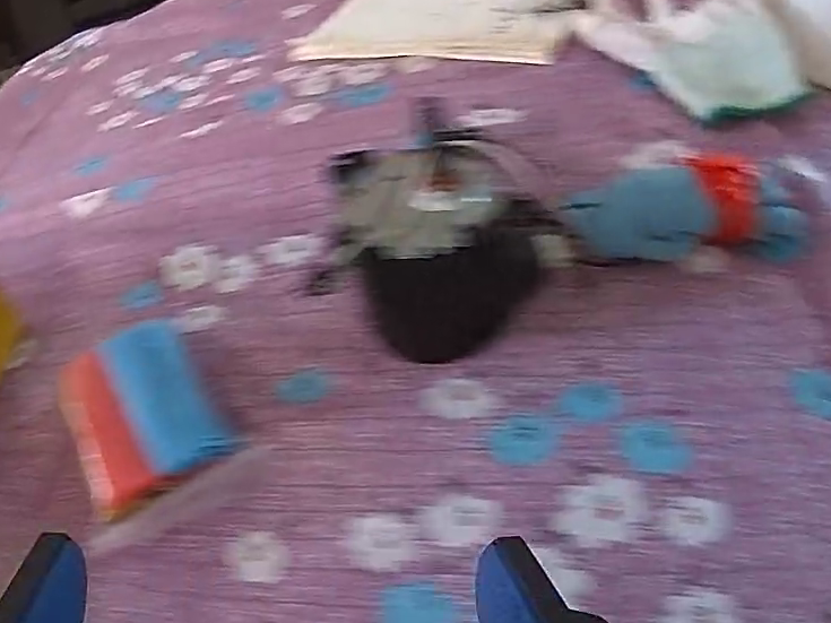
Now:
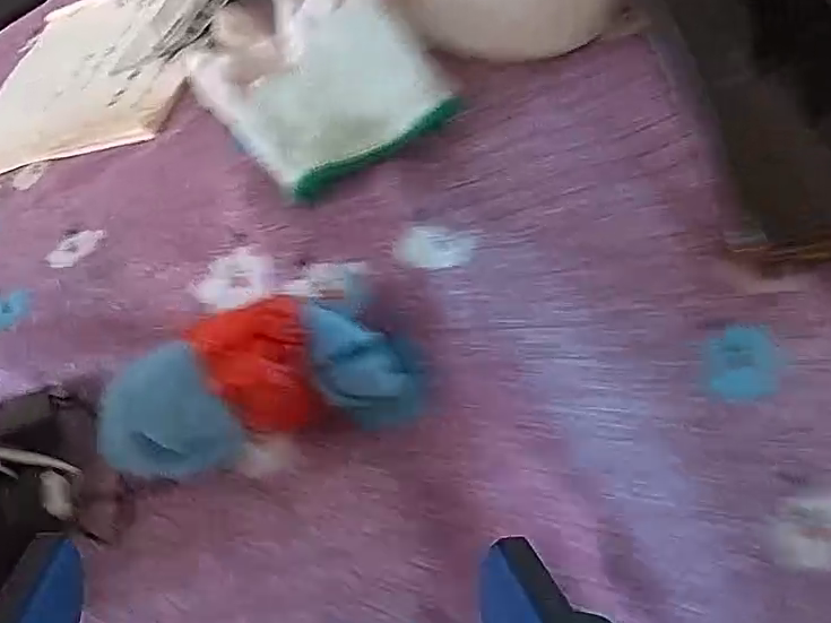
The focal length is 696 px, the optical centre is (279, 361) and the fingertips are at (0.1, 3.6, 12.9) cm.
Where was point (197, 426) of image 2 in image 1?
[684, 218]
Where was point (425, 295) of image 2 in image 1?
[806, 191]
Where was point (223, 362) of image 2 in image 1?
[714, 180]
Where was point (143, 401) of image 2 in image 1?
[647, 195]
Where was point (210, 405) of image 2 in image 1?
[699, 205]
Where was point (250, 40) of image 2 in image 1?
[633, 19]
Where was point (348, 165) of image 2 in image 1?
[744, 111]
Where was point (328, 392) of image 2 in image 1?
[758, 224]
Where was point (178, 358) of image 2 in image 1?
[679, 172]
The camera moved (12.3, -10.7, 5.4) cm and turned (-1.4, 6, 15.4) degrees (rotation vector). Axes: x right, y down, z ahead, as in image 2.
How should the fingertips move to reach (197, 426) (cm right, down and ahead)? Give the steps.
Match in image 1: (684, 218)
Lens distortion: too large to triangulate
Depth by eye ≈ 17.3 cm
Right of the camera = (x - centre x) × depth / focal length = (197 - 279) × 17.3 / 696 = -2.0 cm
Down from the camera = (y - centre y) × depth / focal length = (426 - 361) × 17.3 / 696 = 1.6 cm
From the fingertips = (right, down, depth) - fingertips = (-2.0, 1.6, 17.3) - (0.1, 3.6, 12.9) = (-2.1, -2.0, 4.4) cm
Is that point where the fingertips would close? no
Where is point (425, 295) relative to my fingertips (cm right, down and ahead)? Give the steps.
Match in image 1: (806, 191)
Lens distortion: too large to triangulate
Depth by eye ≈ 18.2 cm
Right of the camera = (x - centre x) × depth / focal length = (425 - 279) × 18.2 / 696 = 3.8 cm
Down from the camera = (y - centre y) × depth / focal length = (295 - 361) × 18.2 / 696 = -1.7 cm
From the fingertips = (right, down, depth) - fingertips = (3.8, -1.7, 18.2) - (0.1, 3.6, 12.9) = (3.7, -5.3, 5.3) cm
Is that point where the fingertips would close? no
